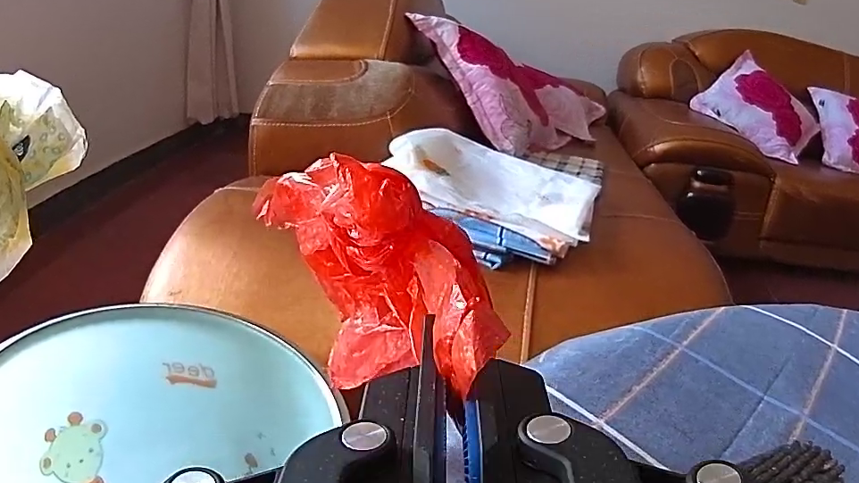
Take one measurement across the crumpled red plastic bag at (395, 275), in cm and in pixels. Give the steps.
Real size ≈ 3.6 cm
Edge pixels: (332, 304), (470, 242)
Size in pixels = √((470 − 332)² + (304 − 242)²) = 151 px
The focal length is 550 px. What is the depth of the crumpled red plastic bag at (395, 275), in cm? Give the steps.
Distance = focal length × real size ÷ size in pixels = 550 × 3.6 ÷ 151 = 13.1 cm
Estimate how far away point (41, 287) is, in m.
1.29
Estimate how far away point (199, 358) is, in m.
0.32
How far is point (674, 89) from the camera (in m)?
2.11
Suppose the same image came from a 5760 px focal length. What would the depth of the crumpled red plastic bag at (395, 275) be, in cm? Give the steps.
Distance = focal length × real size ÷ size in pixels = 5760 × 3.6 ÷ 151 = 137.3 cm
